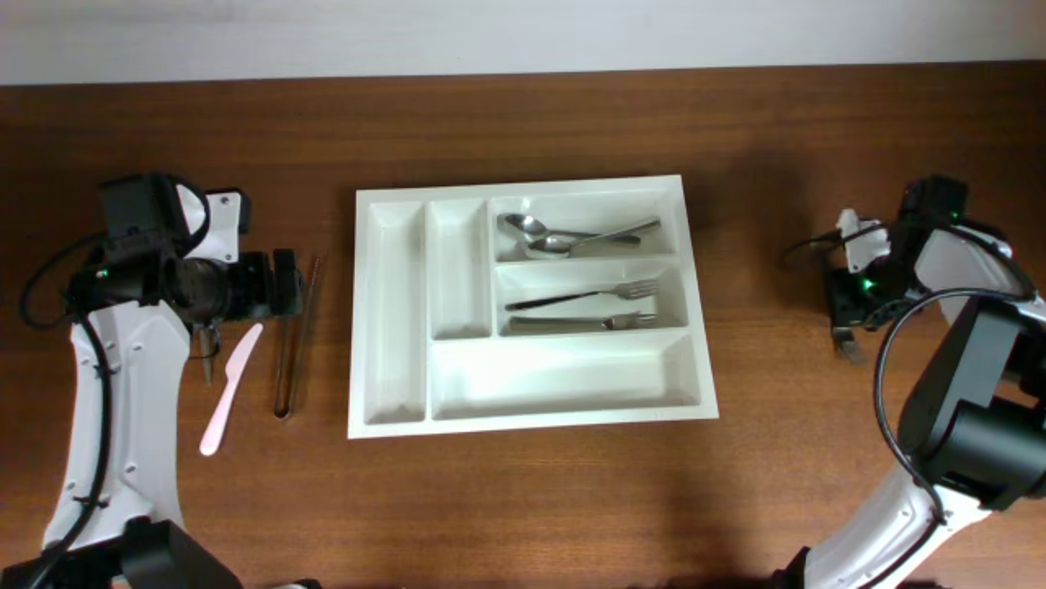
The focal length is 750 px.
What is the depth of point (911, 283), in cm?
76.3
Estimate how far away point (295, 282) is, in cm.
73.6
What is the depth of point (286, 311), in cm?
73.8
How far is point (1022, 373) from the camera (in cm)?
54.0
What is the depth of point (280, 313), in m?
0.74
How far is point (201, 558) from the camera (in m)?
0.44
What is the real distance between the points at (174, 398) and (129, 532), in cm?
12.6
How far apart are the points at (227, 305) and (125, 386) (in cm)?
21.9
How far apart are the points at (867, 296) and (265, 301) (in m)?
0.65
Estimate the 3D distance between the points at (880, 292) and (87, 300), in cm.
76.1
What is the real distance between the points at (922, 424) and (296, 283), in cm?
55.9
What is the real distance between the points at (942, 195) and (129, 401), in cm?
76.3
